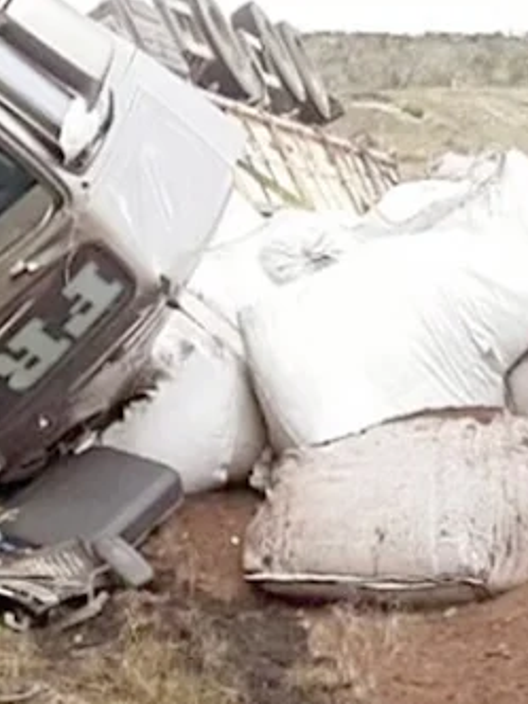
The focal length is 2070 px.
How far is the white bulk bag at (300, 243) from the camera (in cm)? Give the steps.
Opposite edges: (258, 262), (354, 222)
Actual span ≈ 35.0 cm
Apparent span = √((354 − 258)² + (262 − 222)²) = 104 px
Distance from the camera = focal length × actual span / apparent span = 2070 × 35.0 / 104 = 696.6 cm
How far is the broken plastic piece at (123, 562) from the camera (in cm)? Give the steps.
Opposite edges: (103, 536), (145, 585)
Actual span ≈ 16.0 cm
Apparent span = √((145 − 103)² + (585 − 536)²) = 65 px
Distance from the camera = focal length × actual span / apparent span = 2070 × 16.0 / 65 = 509.5 cm
